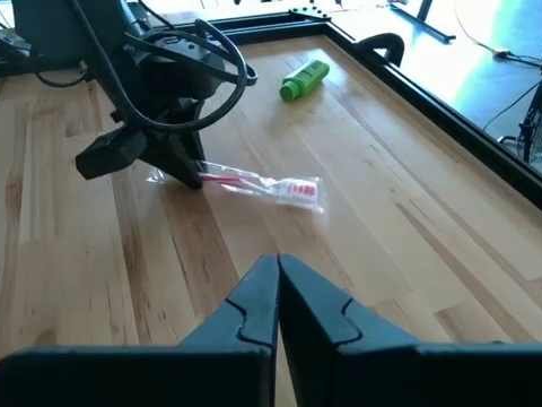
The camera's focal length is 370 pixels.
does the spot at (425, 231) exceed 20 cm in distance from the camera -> yes
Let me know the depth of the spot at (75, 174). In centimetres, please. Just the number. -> 37.6
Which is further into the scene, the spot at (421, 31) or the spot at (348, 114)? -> spot at (421, 31)
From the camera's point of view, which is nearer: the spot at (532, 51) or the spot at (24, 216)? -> spot at (24, 216)
